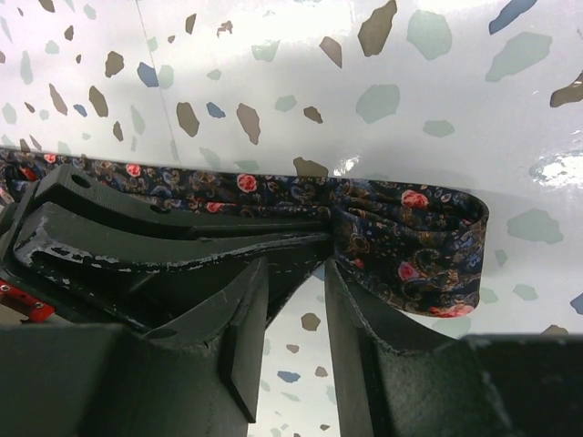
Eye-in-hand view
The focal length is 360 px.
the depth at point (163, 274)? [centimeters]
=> Approximately 13.5 cm.
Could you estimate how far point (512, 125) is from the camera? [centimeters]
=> Approximately 13.2 cm.
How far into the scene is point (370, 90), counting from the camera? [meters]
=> Approximately 0.149 m.
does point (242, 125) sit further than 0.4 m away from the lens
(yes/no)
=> No.
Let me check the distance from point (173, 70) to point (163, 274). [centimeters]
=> Approximately 11.4 cm.
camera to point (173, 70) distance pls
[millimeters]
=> Approximately 188 mm.
